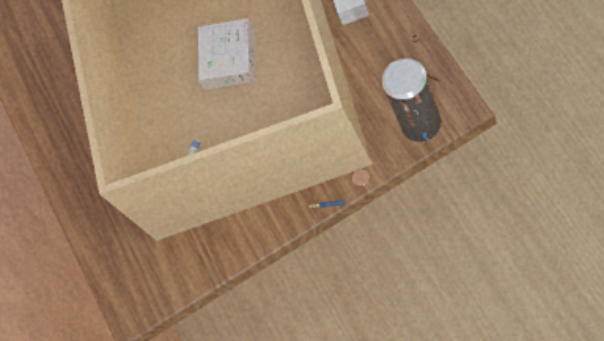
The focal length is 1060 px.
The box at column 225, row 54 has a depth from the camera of 144 centimetres.
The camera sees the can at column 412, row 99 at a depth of 123 centimetres.
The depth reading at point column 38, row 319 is 155 centimetres.
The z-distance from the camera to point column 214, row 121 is 144 centimetres.
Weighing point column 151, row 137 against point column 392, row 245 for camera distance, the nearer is point column 151, row 137.
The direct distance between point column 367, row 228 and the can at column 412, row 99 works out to 110 centimetres.
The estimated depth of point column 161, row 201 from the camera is 130 centimetres.
